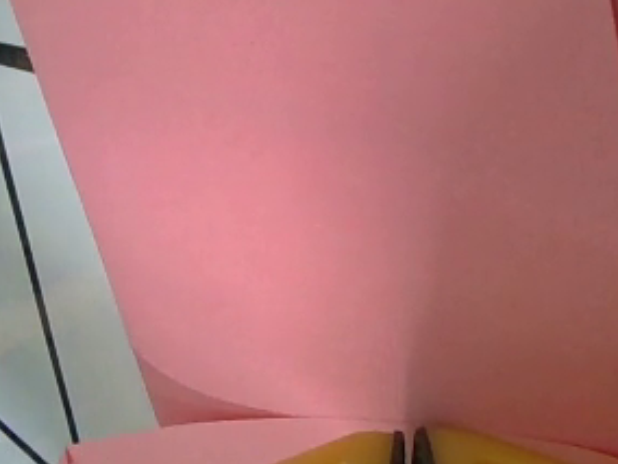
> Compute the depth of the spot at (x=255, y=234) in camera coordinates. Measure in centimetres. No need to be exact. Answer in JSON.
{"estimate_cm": 11}
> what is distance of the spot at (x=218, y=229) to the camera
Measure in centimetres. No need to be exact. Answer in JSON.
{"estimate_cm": 11}
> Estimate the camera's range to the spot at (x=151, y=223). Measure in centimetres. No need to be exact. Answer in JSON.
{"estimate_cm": 13}
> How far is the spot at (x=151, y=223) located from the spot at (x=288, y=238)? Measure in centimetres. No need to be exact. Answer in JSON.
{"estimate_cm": 3}
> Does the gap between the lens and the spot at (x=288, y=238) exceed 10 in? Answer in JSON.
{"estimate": false}
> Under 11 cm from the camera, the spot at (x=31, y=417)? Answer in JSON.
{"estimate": false}
